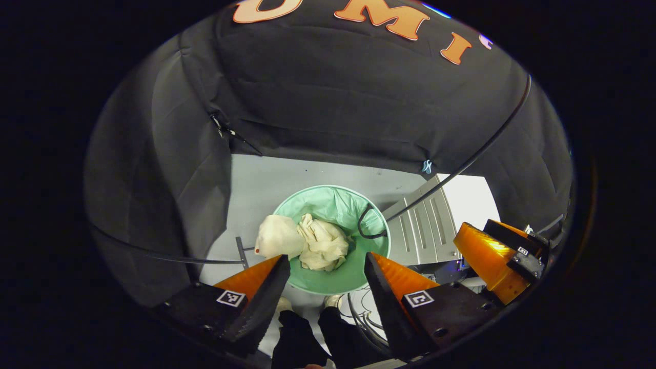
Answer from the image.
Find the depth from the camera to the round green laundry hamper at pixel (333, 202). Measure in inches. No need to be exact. 25 inches.
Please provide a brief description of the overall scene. The wide-angle view looks down at a round green container holding cream-coloured cloth, with gripper fingers in black and orange extending in from the lower edge. Dark fabric encloses the area, and large orange letters are visible at the top. A person's legs in dark trousers appear at the bottom, and a white and grey item with slats stands to the right.
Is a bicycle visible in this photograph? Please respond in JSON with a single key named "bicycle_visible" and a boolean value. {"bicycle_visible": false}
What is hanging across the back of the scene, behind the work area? A plain black fabric curtain.
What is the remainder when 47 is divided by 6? The remainder when 47 is divided by 6 is 5.
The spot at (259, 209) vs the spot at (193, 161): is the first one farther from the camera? Yes.
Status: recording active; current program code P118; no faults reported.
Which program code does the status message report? The status message reports program code P118.
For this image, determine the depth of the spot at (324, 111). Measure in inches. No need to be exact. 31 inches.
